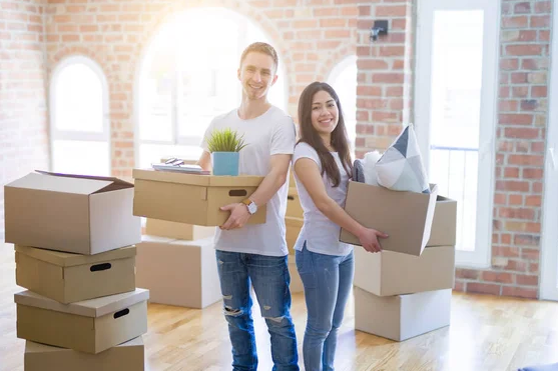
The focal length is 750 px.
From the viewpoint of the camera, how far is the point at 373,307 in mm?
4133

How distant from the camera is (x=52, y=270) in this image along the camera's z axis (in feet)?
10.0

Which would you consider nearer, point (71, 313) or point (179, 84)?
point (71, 313)

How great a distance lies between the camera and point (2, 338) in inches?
157

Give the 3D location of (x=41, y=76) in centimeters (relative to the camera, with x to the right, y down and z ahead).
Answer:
(-217, -100, 689)

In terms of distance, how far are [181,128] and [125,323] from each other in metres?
3.62

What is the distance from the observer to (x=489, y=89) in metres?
4.79

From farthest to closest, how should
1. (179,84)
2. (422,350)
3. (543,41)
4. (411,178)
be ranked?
(179,84)
(543,41)
(422,350)
(411,178)

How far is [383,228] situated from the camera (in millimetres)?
2926

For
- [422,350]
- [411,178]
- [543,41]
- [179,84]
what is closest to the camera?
[411,178]

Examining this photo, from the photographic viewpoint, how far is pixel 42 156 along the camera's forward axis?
6.98 metres

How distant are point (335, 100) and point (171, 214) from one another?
791mm

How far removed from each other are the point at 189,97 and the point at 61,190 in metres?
3.64

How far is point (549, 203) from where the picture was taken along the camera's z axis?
474 cm

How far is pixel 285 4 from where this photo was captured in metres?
5.96

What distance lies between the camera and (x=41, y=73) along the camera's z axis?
689 centimetres

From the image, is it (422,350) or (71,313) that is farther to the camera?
(422,350)

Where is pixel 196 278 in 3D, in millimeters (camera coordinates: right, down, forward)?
(-502, 570, 4593)

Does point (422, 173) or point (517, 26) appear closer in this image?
point (422, 173)

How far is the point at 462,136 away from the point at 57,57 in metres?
3.86

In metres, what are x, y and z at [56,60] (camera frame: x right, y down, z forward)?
(-2.03, -1.14, 6.87)

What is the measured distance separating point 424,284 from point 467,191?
1.15 metres

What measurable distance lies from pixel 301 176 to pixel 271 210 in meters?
0.20
